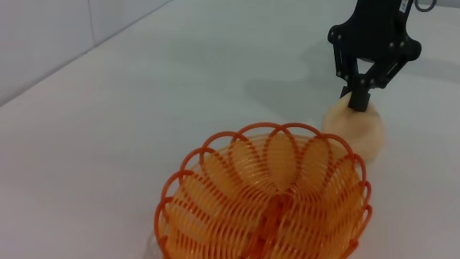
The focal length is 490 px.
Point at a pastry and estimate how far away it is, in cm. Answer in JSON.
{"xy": [357, 130], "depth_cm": 43.6}
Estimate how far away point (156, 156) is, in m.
0.437
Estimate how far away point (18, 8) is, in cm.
50.1
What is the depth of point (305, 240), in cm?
33.6
